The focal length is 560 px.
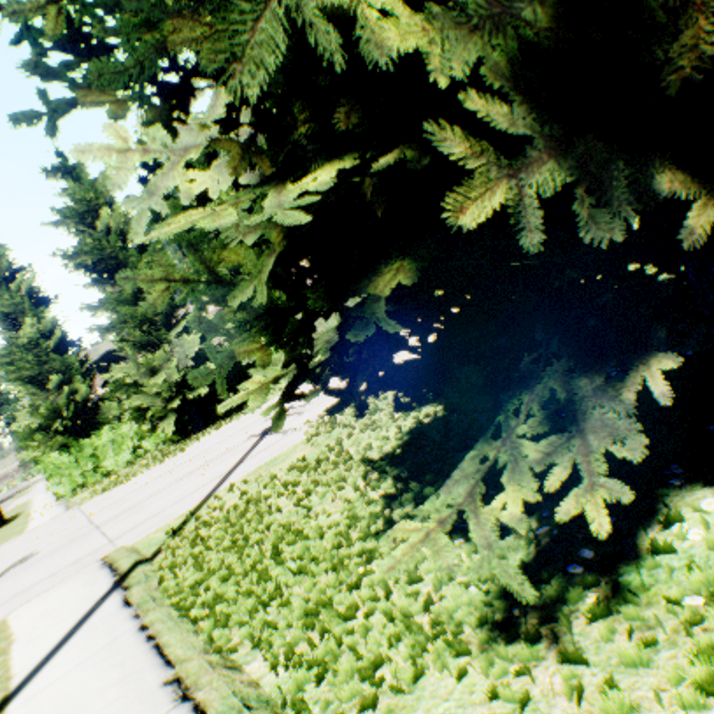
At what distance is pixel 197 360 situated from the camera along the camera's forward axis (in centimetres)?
2080

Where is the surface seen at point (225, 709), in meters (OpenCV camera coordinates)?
(-0.72, 1.89, 2.97)

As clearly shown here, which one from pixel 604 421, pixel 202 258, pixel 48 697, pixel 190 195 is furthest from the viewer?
pixel 48 697

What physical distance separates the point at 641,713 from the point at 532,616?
0.74 m

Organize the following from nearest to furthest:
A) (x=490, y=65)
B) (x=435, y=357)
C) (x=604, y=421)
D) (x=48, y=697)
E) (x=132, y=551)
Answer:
(x=490, y=65), (x=604, y=421), (x=435, y=357), (x=48, y=697), (x=132, y=551)

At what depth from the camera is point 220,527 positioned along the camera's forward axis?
6.65 m

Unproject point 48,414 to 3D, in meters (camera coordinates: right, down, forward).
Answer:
(-13.48, 2.54, 22.84)

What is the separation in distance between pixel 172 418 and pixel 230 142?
19.5 m

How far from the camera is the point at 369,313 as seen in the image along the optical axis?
6.12 feet

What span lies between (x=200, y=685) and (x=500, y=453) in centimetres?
252

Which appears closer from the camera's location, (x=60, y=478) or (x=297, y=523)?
(x=297, y=523)

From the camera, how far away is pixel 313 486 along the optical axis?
6532 millimetres

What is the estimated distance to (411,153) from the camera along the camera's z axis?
5.38ft

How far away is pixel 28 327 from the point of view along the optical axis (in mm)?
23032

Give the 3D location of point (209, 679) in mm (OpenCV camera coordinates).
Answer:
(-906, 1949, 3326)

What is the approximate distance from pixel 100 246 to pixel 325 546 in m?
19.2

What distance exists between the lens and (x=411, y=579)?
3597 mm

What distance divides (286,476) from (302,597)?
12.7 feet

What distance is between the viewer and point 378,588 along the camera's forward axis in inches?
148

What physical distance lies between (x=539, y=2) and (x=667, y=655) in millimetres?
2322

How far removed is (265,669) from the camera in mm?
3392

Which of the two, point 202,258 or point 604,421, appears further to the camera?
point 202,258

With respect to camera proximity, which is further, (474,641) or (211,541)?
(211,541)
